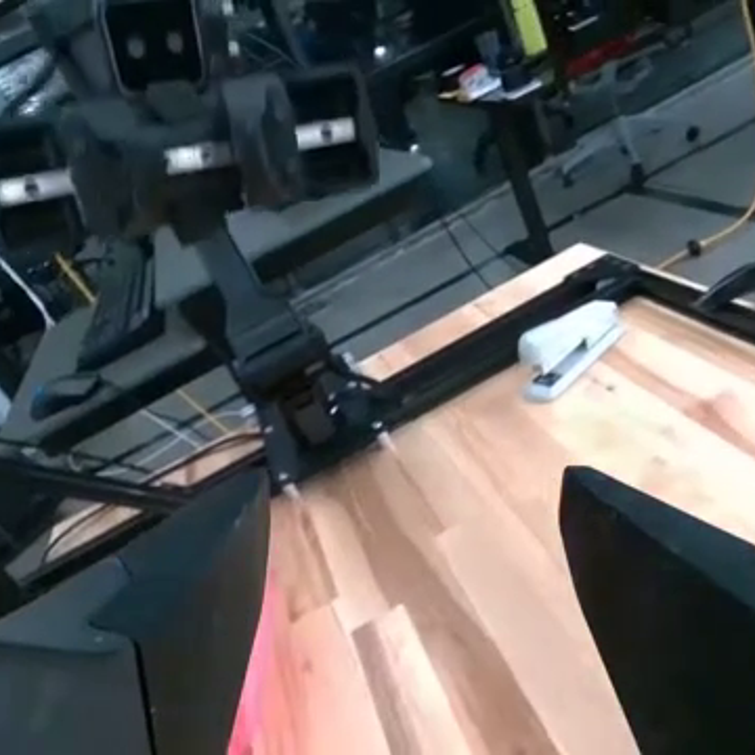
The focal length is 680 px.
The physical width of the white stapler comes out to 58 millimetres.
